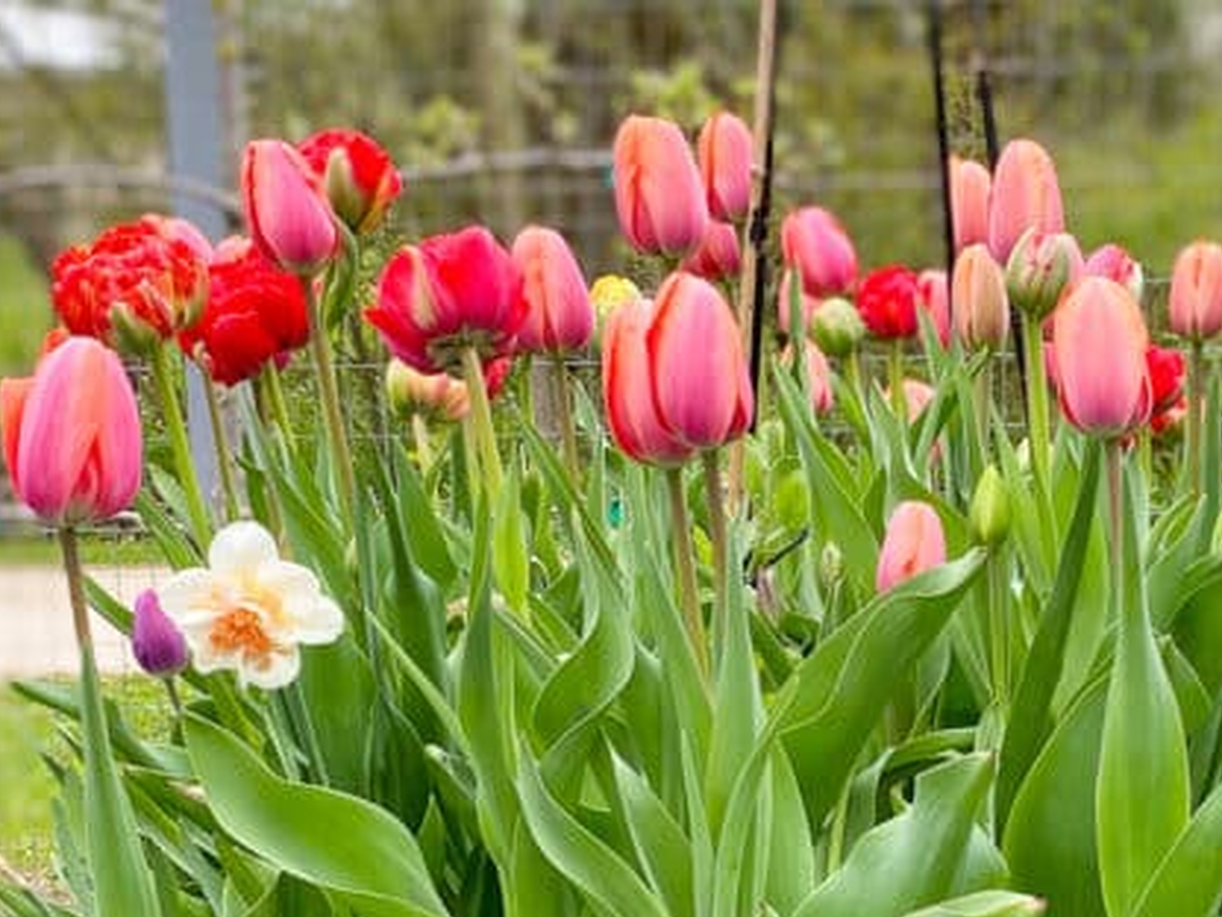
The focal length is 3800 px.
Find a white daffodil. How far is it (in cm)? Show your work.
Pixel: (248, 609)
Endpoints: (174, 577), (327, 642)
Apparent size = sqrt((327 - 174)^2 + (642 - 577)^2) = 166 px
Actual size: about 6.8 cm
Distance = focal length * actual size / apparent size = 3800 * 6.8 / 166 = 155.7 cm
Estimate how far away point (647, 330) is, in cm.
147.1
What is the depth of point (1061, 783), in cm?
162.3
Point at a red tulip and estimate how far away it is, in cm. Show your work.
Pixel: (74, 433)
Endpoints: (74, 336), (74, 524)
Apparent size = 524 - 336 = 188 px
Actual size: about 7.3 cm
Distance = focal length * actual size / apparent size = 3800 * 7.3 / 188 = 147.6 cm
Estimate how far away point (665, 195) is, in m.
1.73
